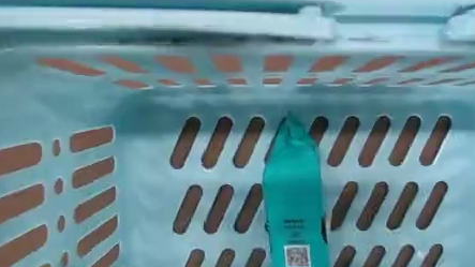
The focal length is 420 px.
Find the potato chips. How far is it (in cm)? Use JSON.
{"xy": [293, 223], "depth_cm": 25.0}
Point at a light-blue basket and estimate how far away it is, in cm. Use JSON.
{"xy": [145, 20], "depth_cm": 10.6}
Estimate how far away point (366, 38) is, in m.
0.118
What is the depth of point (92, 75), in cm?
18.7
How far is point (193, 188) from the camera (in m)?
0.292
